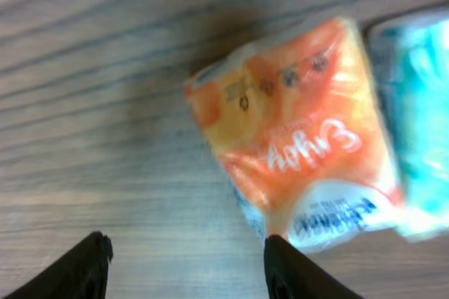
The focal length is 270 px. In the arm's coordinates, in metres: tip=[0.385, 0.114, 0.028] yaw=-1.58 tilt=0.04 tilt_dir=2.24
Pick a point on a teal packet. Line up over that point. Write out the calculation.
Teal packet: at (428, 124)
Where the gripper would land: (195, 187)
Error right in the picture ≈ 0.071 m
Error up in the picture ≈ 0.045 m
Picture right, in the arm's axes = (cos(yaw), sin(yaw)) = (cos(-1.58), sin(-1.58)) = (-0.009, -1.000)
Picture up, in the arm's axes = (-sin(yaw), cos(yaw)) = (1.000, -0.009)
Move = error right × picture right + error up × picture up = 0.071 × (-0.009, -1.000) + 0.045 × (1.000, -0.009) = (0.044, -0.071) m
Goal = tip + move = (0.385, 0.114) + (0.044, -0.071) = (0.429, 0.043) m
Length of the move = √(0.044² + (-0.071)²) = 0.084 m
Lined up already (within 0.02 m)? 0.084 ≥ 0.02, so no
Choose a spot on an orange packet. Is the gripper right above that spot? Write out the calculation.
Orange packet: at (295, 141)
Where the gripper would land: (195, 187)
Error right in the picture ≈ 0.032 m
Error up in the picture ≈ 0.038 m
Picture right, in the arm's axes = (cos(yaw), sin(yaw)) = (cos(-1.58), sin(-1.58)) = (-0.009, -1.000)
Picture up, in the arm's axes = (-sin(yaw), cos(yaw)) = (1.000, -0.009)
Move = error right × picture right + error up × picture up = 0.032 × (-0.009, -1.000) + 0.038 × (1.000, -0.009) = (0.038, -0.032) m
Goal = tip + move = (0.385, 0.114) + (0.038, -0.032) = (0.423, 0.082) m
Length of the move = √(0.038² + (-0.032)²) = 0.050 m
Lined up (within 0.02 m)? 0.050 ≥ 0.02, so no
